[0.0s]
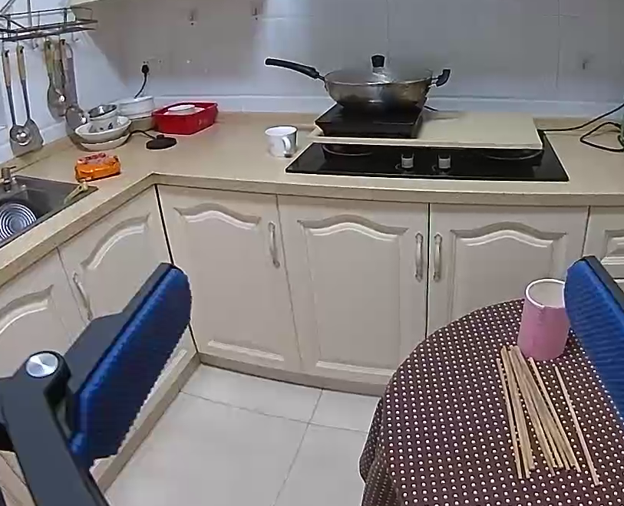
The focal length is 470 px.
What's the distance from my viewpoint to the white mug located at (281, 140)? 134 cm
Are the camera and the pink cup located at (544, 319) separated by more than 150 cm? nope
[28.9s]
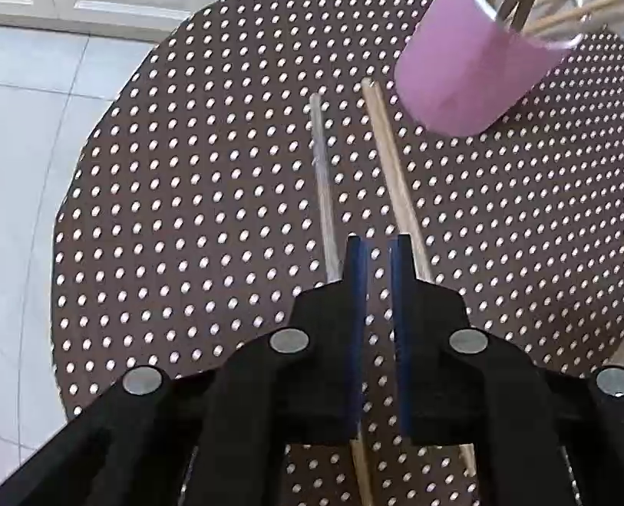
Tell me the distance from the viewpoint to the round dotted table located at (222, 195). 25 cm
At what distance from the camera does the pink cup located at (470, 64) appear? 21 cm
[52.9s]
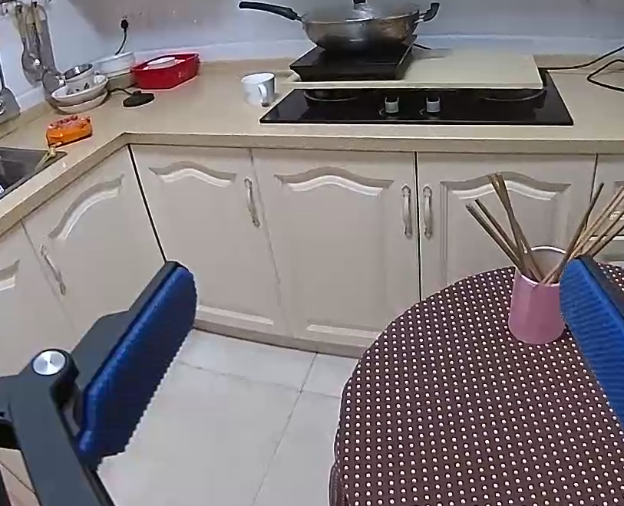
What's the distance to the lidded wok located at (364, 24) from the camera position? 100 cm
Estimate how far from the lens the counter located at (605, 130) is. 82 cm
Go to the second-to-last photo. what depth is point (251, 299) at 24 cm
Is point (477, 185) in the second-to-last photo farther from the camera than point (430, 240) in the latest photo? nope
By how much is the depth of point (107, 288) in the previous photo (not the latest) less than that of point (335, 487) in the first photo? 101 cm
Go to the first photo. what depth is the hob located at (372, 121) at 124 cm
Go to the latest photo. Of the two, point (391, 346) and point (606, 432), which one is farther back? point (391, 346)
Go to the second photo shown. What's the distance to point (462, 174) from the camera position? 28 cm
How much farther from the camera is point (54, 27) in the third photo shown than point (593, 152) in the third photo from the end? 22 cm
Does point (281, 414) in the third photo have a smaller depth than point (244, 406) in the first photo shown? yep
